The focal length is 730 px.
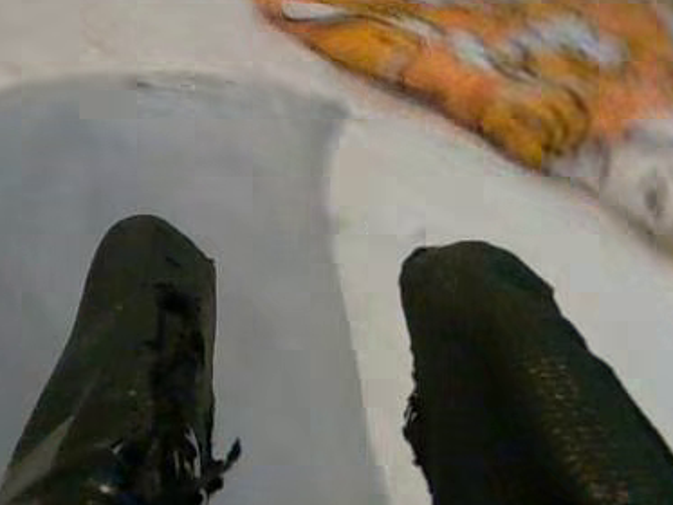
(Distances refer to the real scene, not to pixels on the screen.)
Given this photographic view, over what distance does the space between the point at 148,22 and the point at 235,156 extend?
608 mm

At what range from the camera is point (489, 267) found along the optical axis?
0.300 feet

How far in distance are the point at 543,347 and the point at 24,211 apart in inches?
10.51

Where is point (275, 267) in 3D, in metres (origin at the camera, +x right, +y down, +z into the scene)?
(-0.027, 0.007, 0.322)

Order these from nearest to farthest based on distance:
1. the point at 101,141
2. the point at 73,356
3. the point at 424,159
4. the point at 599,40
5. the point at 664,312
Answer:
the point at 73,356 < the point at 101,141 < the point at 664,312 < the point at 424,159 < the point at 599,40

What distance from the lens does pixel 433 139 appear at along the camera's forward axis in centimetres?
73.8

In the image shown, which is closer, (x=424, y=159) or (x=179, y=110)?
(x=179, y=110)

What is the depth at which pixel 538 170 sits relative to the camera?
71.1 centimetres

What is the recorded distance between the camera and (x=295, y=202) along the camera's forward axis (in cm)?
37.0

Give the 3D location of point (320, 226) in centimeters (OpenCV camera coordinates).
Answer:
(-0.9, -1.3, 37.6)

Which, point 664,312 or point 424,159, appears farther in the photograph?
point 424,159

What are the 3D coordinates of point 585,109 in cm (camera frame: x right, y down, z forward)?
(22.7, -13.3, 70.6)

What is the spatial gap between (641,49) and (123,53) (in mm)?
683

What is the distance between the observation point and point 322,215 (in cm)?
38.4

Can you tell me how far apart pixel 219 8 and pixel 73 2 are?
19.1 centimetres

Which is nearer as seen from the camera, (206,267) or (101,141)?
(206,267)

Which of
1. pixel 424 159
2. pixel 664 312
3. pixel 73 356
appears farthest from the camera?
pixel 424 159

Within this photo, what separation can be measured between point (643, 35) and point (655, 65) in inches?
5.29

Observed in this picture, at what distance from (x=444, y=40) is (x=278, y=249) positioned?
603mm

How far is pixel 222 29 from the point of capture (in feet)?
2.96

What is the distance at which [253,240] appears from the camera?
322 mm

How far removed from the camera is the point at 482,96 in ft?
2.45

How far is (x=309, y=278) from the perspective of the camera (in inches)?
13.24
